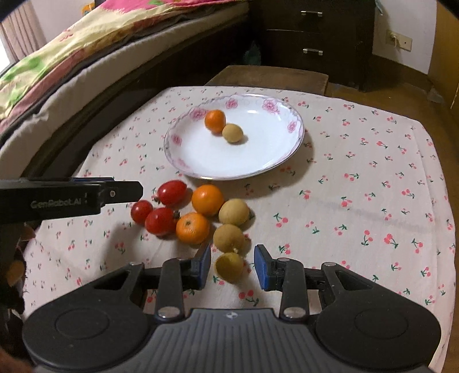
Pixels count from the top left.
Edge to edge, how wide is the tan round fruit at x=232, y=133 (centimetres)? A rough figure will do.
About 3 centimetres, judging by the image.
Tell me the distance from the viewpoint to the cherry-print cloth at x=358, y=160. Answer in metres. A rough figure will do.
0.24 metres from the camera.
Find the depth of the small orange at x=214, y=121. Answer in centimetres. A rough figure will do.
29 centimetres, roughly.
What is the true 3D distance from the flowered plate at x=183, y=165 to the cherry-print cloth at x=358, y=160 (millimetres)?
I get 226 millimetres.
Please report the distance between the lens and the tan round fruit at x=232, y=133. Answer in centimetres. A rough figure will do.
28 centimetres.
